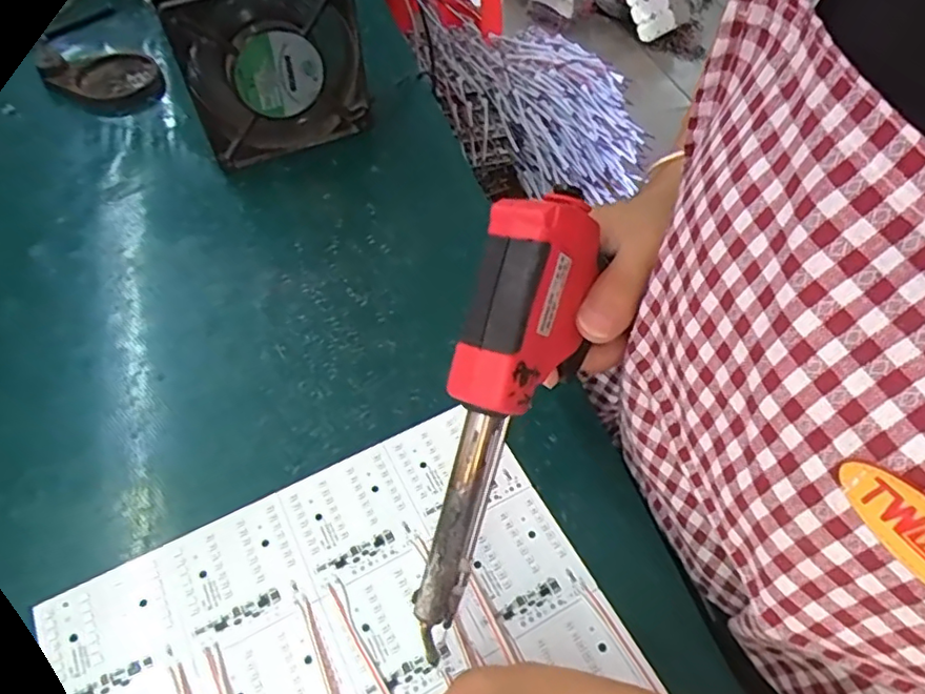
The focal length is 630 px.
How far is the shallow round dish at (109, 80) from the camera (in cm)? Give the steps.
Edge pixels: (44, 84), (165, 79)
Actual size ≈ 10.0 cm
Size in the image = √((165 - 44)² + (84 - 79)²) = 121 px
Depth = focal length · actual size / size in the image = 630 · 10.0 / 121 = 52.1 cm
